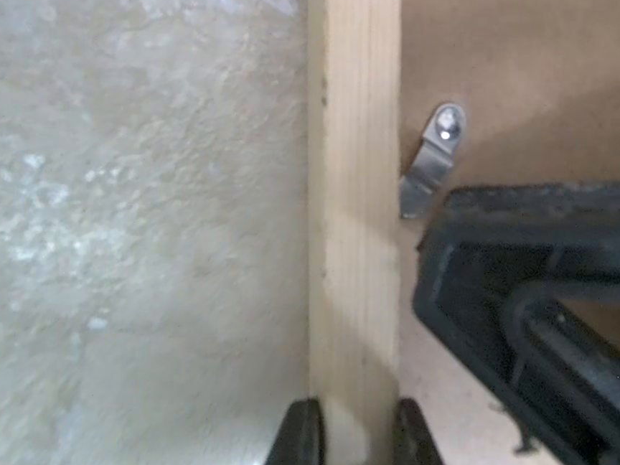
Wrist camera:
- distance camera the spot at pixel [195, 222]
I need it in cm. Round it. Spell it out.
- Ten centimetres
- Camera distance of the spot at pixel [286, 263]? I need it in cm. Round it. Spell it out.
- Eleven centimetres
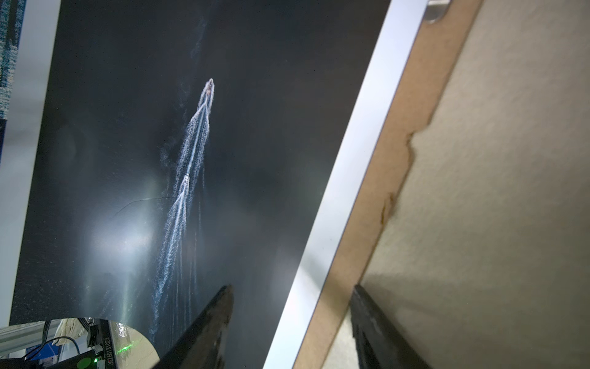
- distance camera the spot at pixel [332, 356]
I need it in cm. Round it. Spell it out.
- Ten centimetres
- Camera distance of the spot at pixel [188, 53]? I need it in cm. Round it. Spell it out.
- Eighteen centimetres
